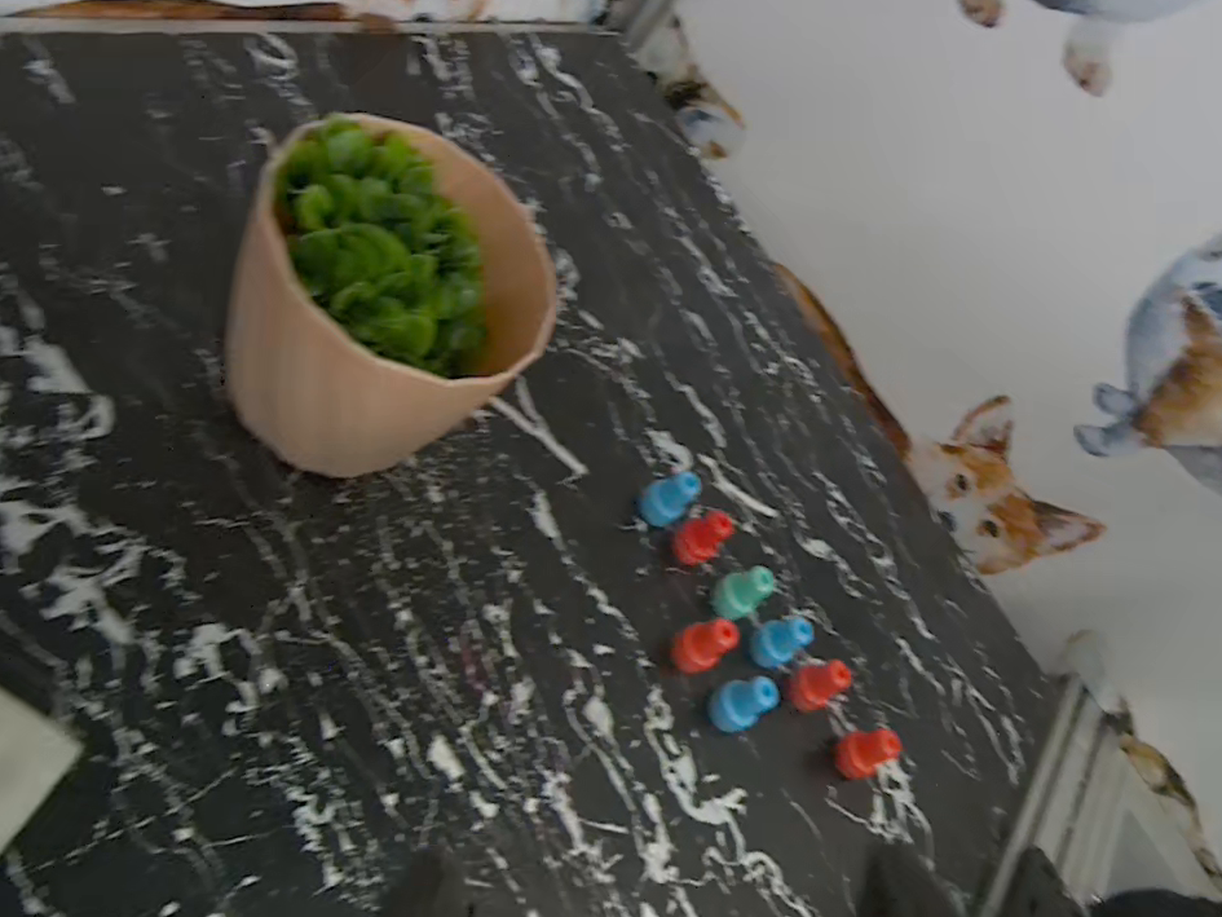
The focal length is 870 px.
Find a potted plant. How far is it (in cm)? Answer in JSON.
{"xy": [384, 291], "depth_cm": 36.9}
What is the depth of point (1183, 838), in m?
0.77
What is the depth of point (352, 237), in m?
0.36
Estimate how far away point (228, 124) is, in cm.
50.9
